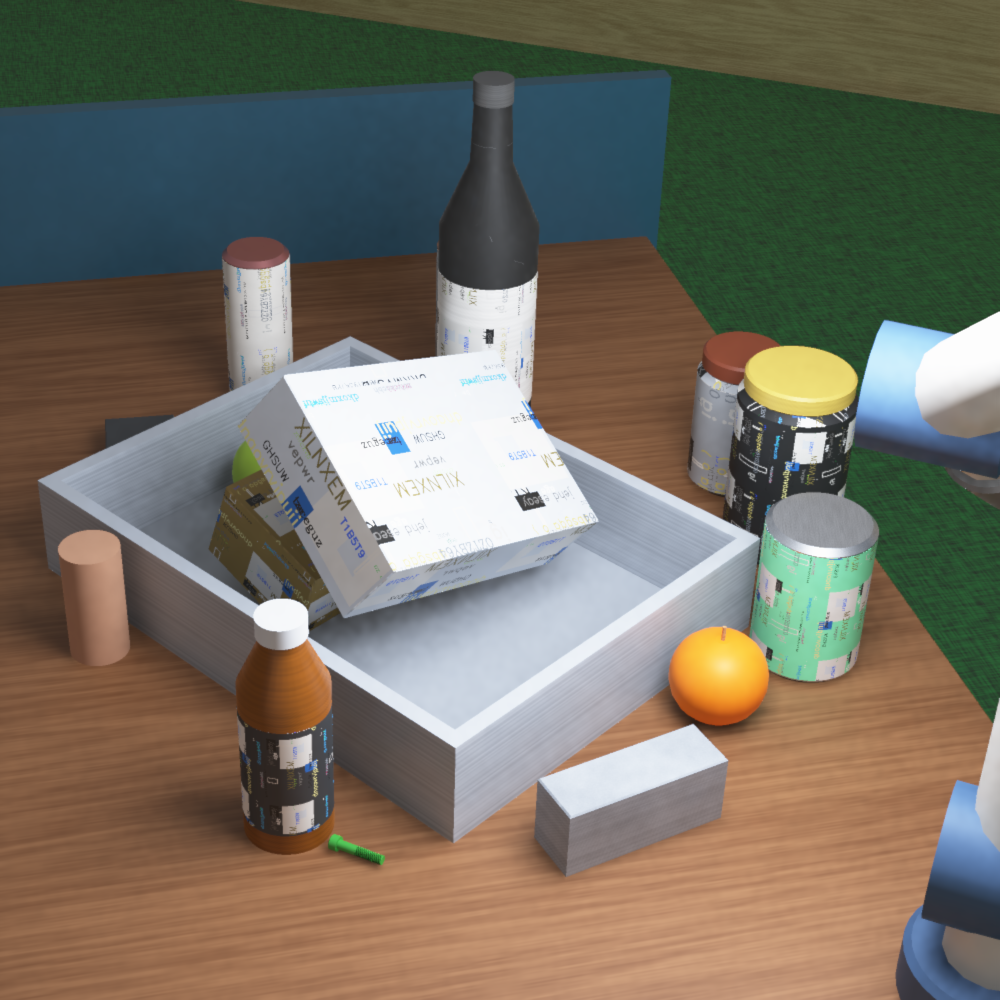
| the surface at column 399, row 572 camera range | 1117 millimeters. |
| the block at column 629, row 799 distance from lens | 1071 millimeters. |
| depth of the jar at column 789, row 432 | 1279 millimeters. |
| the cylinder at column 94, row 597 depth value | 1199 millimeters. |
